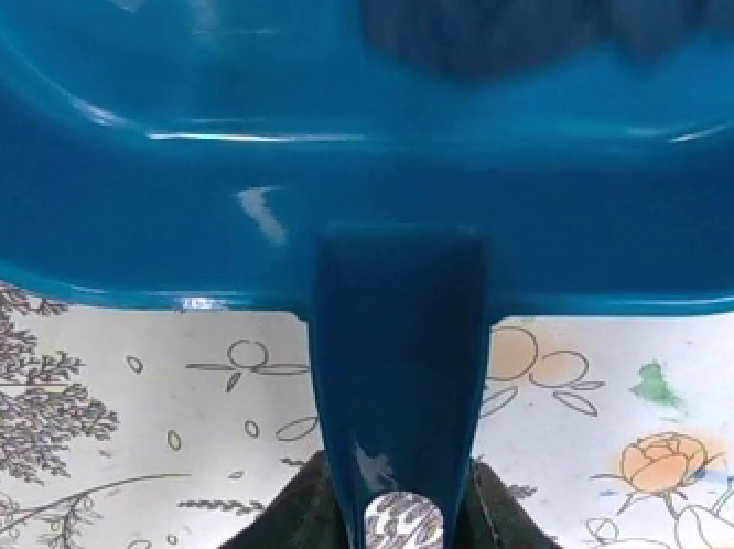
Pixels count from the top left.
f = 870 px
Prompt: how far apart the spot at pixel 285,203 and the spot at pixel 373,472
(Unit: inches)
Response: 1.4in

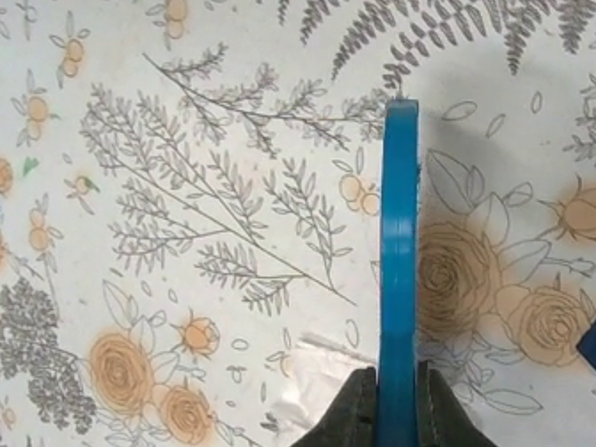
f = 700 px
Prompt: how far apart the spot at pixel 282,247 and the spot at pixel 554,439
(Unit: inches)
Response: 4.9in

